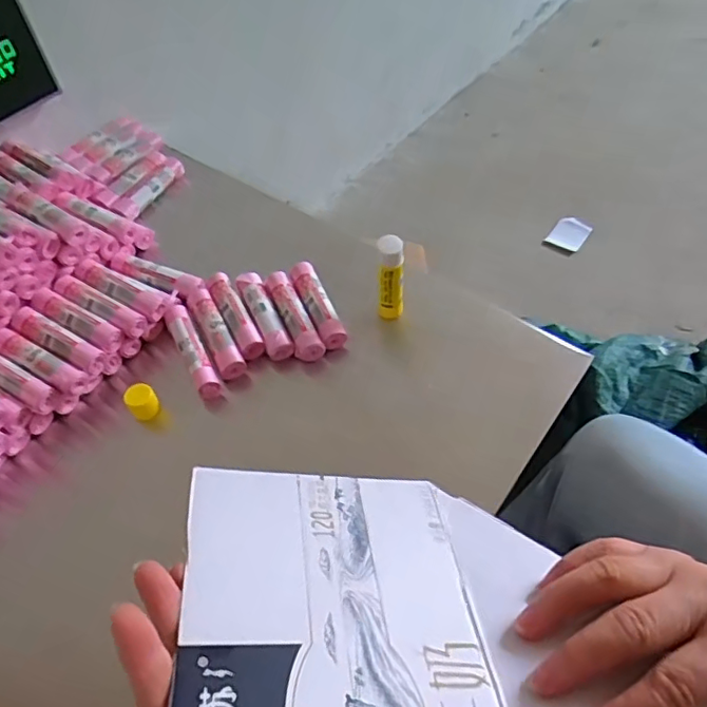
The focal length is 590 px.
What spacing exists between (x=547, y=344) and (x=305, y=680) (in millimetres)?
525

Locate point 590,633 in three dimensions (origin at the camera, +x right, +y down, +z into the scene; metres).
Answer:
(0.106, 0.125, 0.264)

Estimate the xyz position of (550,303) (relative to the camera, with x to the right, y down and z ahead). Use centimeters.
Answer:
(48.0, -12.2, 144.3)

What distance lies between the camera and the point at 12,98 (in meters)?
0.787

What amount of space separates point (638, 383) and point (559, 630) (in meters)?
0.537

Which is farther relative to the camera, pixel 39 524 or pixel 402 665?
pixel 39 524

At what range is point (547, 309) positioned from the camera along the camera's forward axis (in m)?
1.448

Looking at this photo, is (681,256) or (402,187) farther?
(402,187)

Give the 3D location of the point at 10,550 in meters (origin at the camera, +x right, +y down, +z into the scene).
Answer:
(-0.370, 0.212, 0.636)

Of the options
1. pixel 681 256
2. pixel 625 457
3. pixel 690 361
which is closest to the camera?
pixel 625 457

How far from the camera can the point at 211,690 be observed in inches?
9.43

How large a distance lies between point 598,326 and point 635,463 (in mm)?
974

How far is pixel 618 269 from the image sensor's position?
57.87 inches

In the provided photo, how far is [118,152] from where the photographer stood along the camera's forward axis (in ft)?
2.926

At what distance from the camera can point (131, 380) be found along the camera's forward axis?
707mm

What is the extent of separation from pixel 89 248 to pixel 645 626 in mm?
690

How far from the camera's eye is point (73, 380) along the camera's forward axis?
0.622 meters

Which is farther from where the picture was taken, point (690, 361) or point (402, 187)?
point (402, 187)

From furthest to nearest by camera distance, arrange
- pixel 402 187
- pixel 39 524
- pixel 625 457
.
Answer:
pixel 402 187 → pixel 39 524 → pixel 625 457

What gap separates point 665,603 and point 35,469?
0.624 metres

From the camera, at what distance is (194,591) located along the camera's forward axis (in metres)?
0.271

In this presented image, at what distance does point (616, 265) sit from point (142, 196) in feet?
3.781

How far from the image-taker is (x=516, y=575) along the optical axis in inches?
12.58
